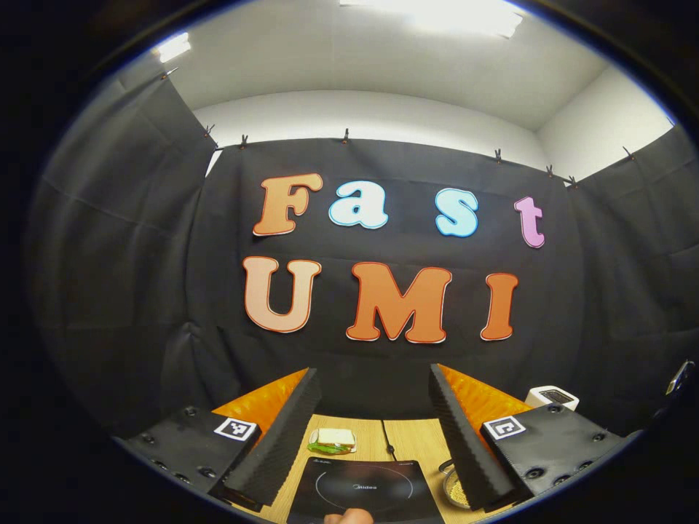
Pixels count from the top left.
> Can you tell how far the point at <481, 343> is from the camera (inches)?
Measured from the camera, the point at <481, 343> is 28.6 in away.
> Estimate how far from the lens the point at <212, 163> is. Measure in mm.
The range from the camera to the point at <212, 163> is 1149 mm.
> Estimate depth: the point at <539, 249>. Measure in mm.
The camera is separated from the point at <539, 249> by 786 mm.
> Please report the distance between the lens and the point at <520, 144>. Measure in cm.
The point at <520, 144> appears at a camera distance of 148.8 cm.
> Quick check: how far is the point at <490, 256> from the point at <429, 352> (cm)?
Taking depth into account, the point at <490, 256> and the point at <429, 352> are 48.8 cm apart.
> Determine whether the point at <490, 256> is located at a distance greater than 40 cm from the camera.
yes
